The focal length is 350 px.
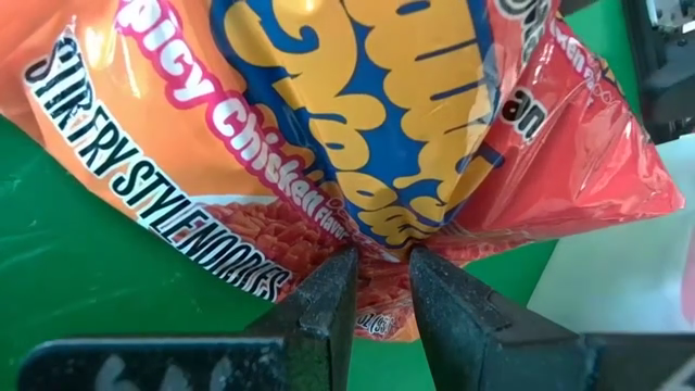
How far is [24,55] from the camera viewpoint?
2.80 inches

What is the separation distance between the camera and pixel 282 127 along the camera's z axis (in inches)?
3.25

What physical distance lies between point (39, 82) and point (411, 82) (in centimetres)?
7.8

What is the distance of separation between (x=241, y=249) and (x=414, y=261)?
0.153ft

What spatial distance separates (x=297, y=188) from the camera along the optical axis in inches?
3.56

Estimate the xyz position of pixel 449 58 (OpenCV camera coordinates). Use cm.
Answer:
(2.0, -2.8, 7.1)

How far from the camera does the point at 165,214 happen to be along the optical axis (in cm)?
8.4

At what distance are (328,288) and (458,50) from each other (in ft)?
0.183

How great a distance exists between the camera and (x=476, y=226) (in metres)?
0.100

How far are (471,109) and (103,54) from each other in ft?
0.262

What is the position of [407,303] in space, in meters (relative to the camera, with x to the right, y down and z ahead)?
(0.018, 0.032, 0.109)

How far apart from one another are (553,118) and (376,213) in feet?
0.169

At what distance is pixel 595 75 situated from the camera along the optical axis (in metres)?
0.087

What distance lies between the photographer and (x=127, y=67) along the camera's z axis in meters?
0.074

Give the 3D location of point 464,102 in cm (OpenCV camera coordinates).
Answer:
(2.5, -2.1, 7.7)

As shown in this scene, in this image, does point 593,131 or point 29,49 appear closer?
point 29,49

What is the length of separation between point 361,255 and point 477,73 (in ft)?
0.188

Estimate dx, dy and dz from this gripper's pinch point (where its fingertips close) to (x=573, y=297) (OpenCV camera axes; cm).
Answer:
(10.3, 3.1, 6.7)

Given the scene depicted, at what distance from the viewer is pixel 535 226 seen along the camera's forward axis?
0.098m

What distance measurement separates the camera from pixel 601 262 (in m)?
0.191

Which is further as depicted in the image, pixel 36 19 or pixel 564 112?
pixel 564 112

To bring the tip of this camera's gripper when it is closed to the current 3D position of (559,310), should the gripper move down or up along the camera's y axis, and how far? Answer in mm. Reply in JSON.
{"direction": "down", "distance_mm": 35}

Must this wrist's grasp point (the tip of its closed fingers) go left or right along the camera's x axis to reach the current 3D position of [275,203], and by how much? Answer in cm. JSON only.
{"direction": "left", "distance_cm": 2.9}

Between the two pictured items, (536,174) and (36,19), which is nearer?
(36,19)

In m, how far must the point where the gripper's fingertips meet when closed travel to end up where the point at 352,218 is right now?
0.024
